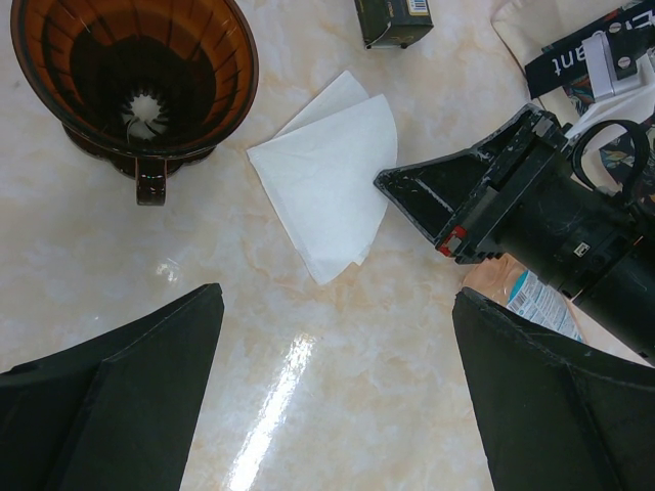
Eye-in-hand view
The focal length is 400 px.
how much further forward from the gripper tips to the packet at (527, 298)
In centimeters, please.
I'd say 10.4 cm.
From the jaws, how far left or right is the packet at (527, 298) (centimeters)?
Roughly 16.4 cm to the right.
